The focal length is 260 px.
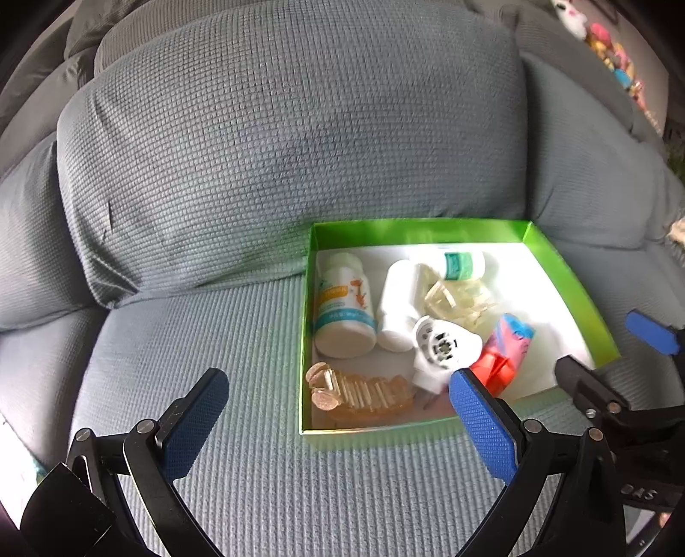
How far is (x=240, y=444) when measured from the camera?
189 mm

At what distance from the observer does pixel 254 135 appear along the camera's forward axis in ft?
0.67

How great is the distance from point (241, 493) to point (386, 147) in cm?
33.3

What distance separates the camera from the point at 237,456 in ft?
0.59

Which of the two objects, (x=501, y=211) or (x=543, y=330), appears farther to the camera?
(x=501, y=211)

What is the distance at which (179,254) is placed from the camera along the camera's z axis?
0.887 feet

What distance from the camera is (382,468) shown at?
17.0cm

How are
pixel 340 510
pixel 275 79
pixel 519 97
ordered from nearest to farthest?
pixel 340 510 < pixel 275 79 < pixel 519 97

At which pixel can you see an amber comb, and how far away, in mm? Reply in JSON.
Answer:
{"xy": [362, 396], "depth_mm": 172}

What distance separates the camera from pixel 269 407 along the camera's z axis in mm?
212

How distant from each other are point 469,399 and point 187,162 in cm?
29.0

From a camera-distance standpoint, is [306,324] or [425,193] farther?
[425,193]

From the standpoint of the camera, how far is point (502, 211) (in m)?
0.29

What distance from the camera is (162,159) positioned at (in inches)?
8.02

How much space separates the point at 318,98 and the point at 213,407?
24.4 centimetres

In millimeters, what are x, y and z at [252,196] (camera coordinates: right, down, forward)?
(-84, -91, 235)

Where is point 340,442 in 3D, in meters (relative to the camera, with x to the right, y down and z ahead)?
(0.001, 0.099, 0.154)

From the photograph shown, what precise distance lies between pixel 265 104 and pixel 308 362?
22.4 centimetres
